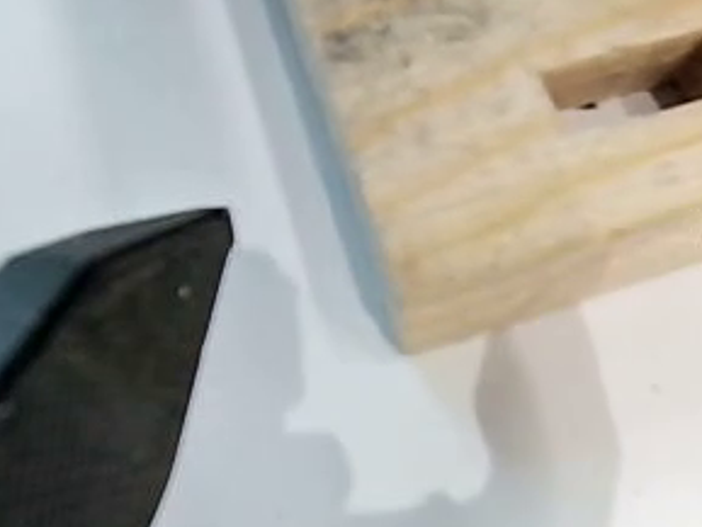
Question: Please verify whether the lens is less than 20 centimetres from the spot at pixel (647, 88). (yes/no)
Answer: yes

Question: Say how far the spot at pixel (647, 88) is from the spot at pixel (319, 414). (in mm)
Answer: 88 millimetres

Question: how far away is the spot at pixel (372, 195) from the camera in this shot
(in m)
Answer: 0.119 metres

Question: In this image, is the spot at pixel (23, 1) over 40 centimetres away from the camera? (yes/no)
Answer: no

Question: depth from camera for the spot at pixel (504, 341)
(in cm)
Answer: 13.2 centimetres

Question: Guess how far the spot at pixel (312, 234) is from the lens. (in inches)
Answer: 5.6 inches

